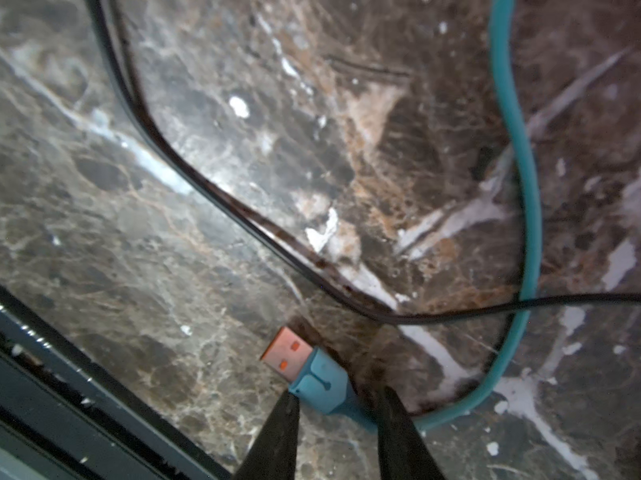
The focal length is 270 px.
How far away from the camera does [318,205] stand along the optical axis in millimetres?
80

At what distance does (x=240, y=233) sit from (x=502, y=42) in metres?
0.09

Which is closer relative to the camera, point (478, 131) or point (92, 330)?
point (478, 131)

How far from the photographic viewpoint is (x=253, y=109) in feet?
0.24

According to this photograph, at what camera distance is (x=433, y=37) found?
0.07 meters

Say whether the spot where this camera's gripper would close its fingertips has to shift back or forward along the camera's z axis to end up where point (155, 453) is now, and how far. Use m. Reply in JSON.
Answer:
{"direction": "forward", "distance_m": 0.020}

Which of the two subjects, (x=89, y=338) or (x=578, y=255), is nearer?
(x=578, y=255)

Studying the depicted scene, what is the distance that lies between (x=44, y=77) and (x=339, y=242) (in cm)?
9.0

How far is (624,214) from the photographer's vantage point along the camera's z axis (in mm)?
74

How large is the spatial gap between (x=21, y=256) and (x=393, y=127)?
123mm

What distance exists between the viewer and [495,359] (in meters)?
0.09

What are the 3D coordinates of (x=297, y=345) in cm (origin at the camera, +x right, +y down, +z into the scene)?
(-0.7, 3.3, 8.9)

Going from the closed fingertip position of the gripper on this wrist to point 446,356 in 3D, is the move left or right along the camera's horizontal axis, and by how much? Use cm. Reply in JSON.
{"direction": "right", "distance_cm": 3.8}

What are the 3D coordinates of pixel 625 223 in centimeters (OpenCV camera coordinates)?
(9.1, -0.5, 7.5)

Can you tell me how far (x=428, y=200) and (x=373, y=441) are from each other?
9.0 cm

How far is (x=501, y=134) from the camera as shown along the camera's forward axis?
0.233ft

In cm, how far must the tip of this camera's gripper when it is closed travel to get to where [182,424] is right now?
6.4

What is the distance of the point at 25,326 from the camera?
0.10m

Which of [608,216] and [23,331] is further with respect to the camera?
[23,331]

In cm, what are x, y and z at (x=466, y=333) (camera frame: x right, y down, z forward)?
(5.0, 3.0, 8.8)

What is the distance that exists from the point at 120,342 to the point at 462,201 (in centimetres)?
12.3

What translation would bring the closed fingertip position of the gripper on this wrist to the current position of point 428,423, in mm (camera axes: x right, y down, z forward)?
(35, 12, 5)

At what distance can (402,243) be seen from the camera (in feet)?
0.27

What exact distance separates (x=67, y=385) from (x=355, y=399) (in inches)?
4.38

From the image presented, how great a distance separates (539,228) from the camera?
76 mm
